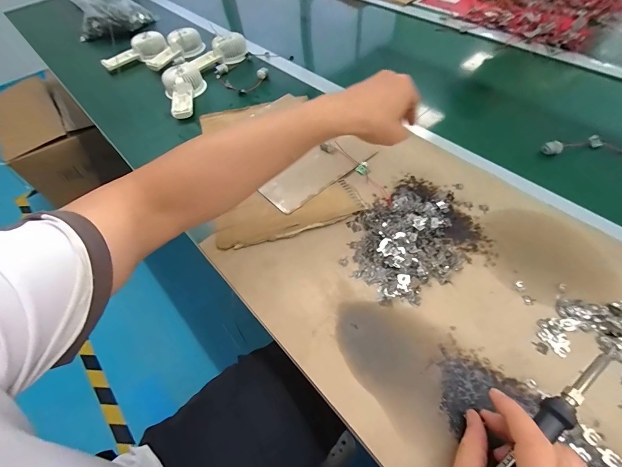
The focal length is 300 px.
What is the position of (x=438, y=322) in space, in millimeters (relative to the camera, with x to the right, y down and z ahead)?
(148, 104, 346)

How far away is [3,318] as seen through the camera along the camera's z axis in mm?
206

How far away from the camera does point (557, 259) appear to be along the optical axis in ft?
1.239

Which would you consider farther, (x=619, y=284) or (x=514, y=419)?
(x=619, y=284)

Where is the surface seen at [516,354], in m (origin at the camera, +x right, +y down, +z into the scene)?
(0.224, 0.131, 0.323)

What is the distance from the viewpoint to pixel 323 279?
1.271 ft

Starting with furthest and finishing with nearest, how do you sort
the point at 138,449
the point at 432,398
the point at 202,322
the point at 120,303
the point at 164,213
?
1. the point at 202,322
2. the point at 120,303
3. the point at 138,449
4. the point at 164,213
5. the point at 432,398

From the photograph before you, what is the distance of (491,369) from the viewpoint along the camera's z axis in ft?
1.032

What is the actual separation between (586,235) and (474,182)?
15.4cm

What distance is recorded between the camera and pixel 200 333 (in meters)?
0.708

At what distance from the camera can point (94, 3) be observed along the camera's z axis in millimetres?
823

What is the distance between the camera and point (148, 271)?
0.631 m

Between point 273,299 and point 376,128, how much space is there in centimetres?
24.7

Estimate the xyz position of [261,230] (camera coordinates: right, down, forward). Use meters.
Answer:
(-0.070, -0.004, 0.421)

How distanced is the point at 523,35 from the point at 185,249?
0.945 metres

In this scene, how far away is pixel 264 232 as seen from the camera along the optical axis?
0.420 metres

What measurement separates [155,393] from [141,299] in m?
0.219

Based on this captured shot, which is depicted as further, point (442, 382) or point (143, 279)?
point (143, 279)

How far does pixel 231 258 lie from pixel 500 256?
14.16 inches

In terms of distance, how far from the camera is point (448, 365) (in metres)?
0.318

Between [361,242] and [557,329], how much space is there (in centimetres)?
24.1

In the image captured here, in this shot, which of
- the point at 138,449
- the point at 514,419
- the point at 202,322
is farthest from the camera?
the point at 202,322

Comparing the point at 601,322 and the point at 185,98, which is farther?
the point at 185,98
